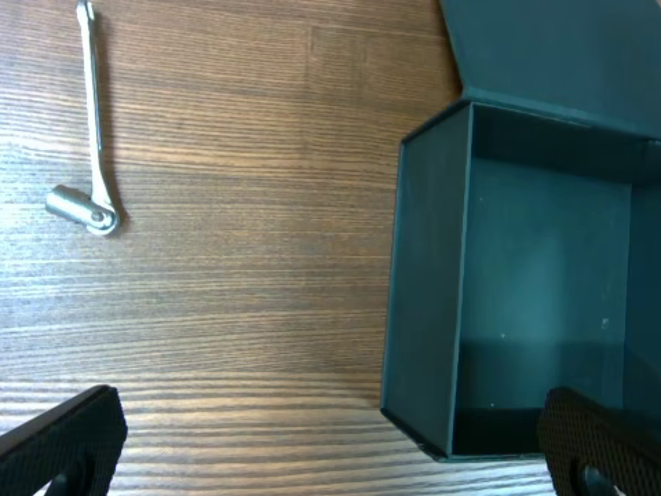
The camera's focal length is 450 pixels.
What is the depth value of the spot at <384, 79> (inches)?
11.8 in.
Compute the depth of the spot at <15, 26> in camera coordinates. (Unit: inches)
9.7 in.
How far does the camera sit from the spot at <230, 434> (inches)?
10.5 in.
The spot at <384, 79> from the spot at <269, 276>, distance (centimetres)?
15.2 cm.
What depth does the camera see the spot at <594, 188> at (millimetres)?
336 mm.
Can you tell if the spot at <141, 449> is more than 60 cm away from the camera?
No.
